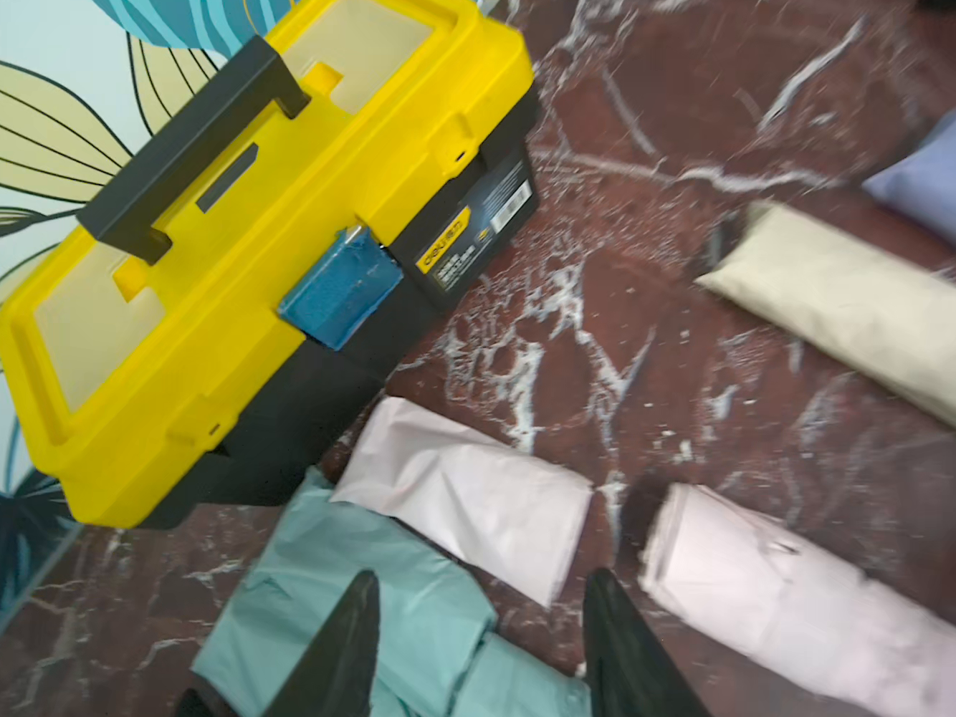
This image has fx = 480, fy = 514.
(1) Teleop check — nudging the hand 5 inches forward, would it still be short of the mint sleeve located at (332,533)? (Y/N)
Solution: Y
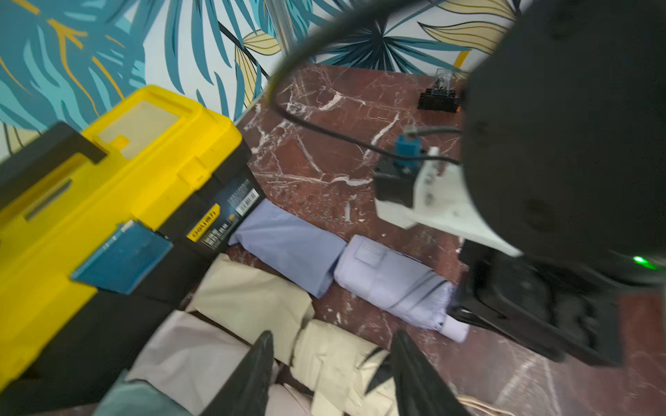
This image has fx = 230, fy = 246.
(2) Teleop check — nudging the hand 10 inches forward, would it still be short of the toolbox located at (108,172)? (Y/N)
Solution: N
